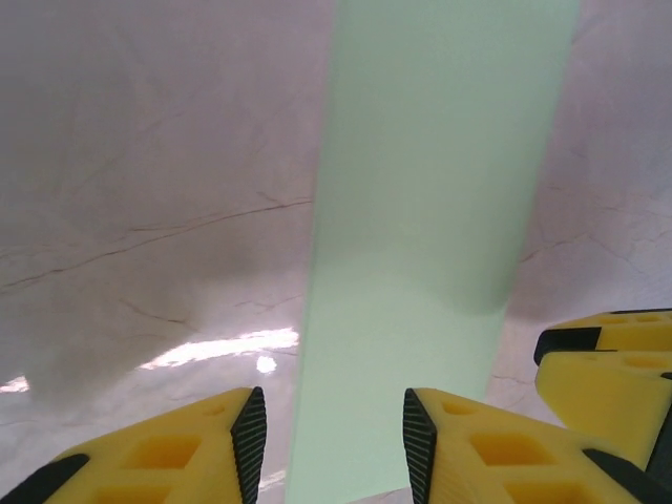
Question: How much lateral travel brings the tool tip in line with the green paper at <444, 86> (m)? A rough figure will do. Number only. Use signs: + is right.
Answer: +0.04

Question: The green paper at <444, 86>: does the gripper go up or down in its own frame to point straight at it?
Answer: up

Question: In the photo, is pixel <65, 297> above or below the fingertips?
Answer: above

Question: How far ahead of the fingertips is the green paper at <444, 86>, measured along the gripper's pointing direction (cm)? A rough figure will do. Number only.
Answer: 7

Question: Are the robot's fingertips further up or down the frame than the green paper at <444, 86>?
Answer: down

